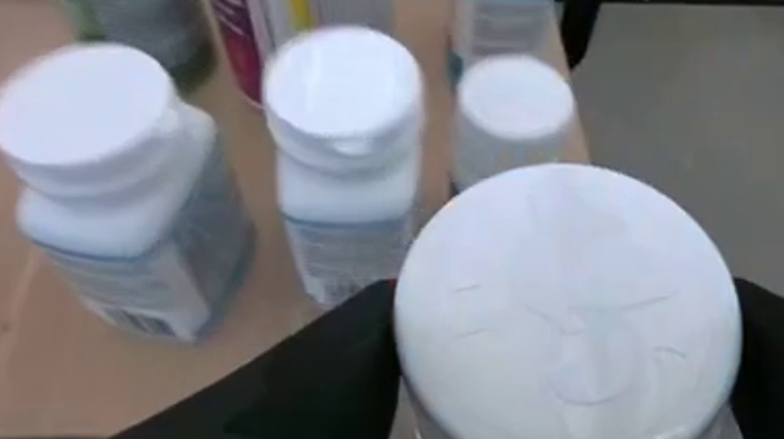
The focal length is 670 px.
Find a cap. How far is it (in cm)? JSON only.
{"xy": [446, 431], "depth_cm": 8.2}
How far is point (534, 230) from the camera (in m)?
0.10
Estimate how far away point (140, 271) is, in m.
0.18
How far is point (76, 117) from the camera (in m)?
0.15
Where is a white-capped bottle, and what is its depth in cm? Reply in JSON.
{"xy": [565, 321], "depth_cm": 8.9}
